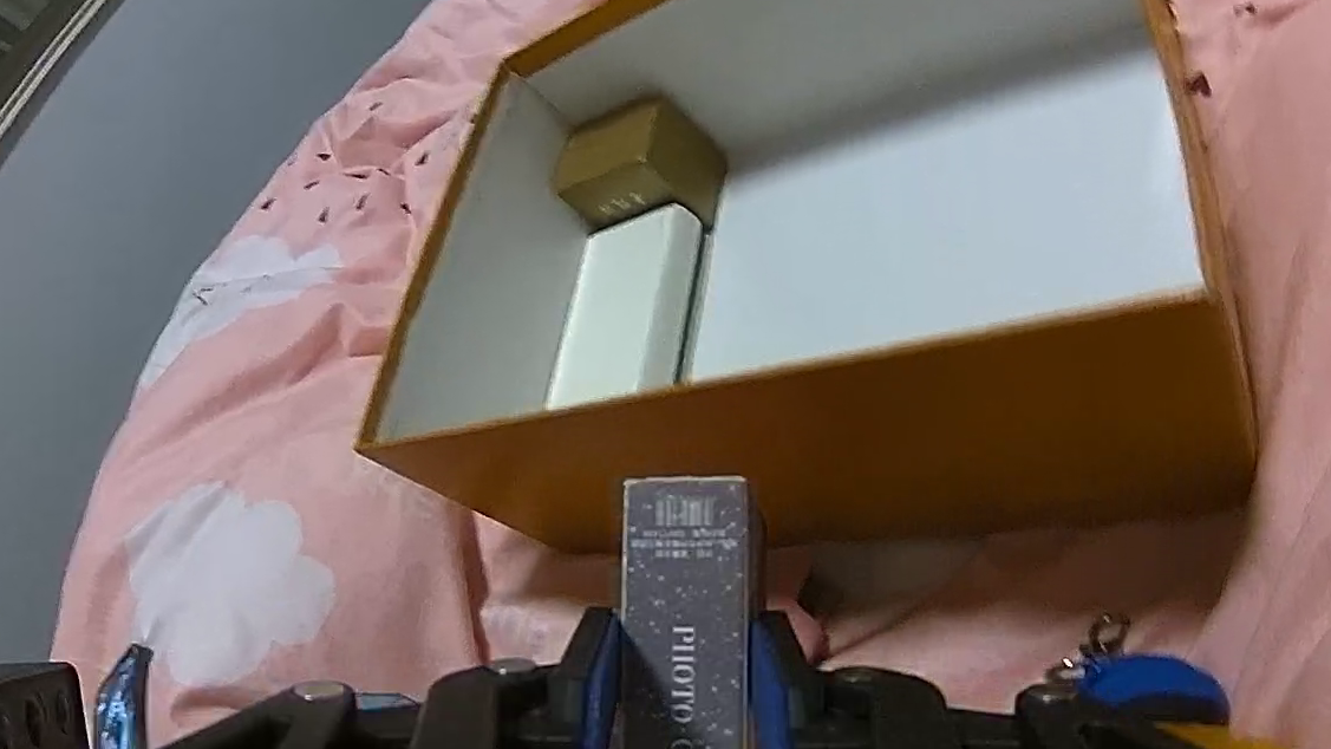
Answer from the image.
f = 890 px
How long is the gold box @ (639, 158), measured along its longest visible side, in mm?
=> approx. 86 mm
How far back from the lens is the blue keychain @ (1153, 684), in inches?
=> approx. 7.1 in
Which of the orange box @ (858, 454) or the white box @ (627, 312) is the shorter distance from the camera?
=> the orange box
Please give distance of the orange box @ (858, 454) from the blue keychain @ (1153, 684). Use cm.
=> approx. 10.3 cm
